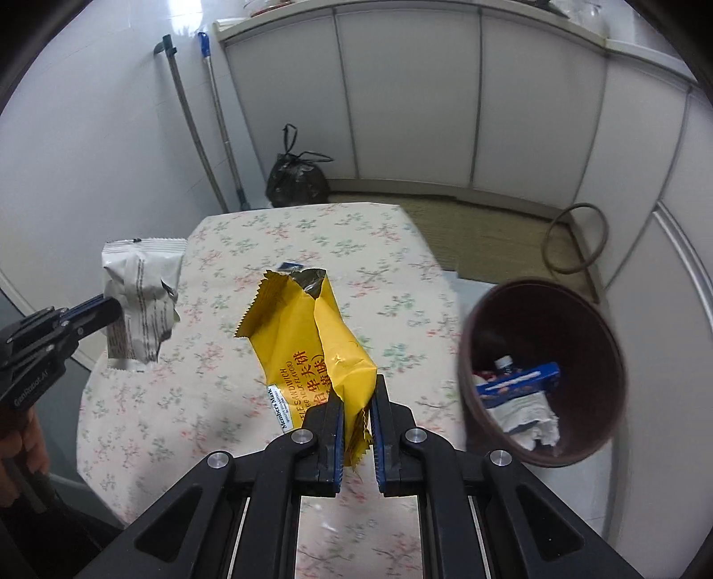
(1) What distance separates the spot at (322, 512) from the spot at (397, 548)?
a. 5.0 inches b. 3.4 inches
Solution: b
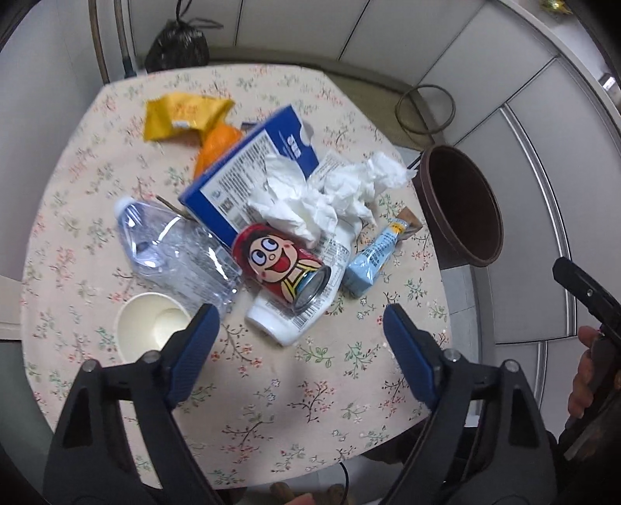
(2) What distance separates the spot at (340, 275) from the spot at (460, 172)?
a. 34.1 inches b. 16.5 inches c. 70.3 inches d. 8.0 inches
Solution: b
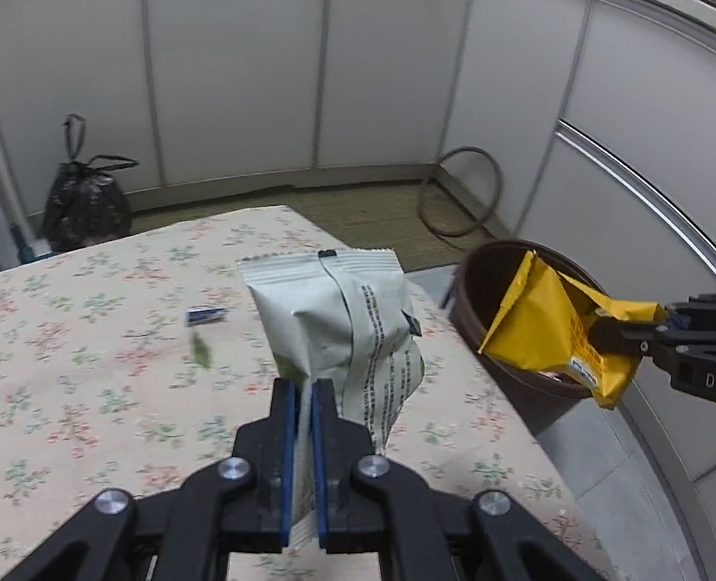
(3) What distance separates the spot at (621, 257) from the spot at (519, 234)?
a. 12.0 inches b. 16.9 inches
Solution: a
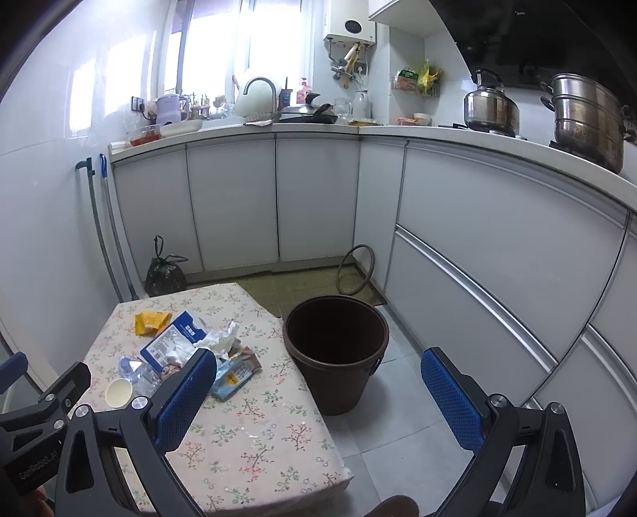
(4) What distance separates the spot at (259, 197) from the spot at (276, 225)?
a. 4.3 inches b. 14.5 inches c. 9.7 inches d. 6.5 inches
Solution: d
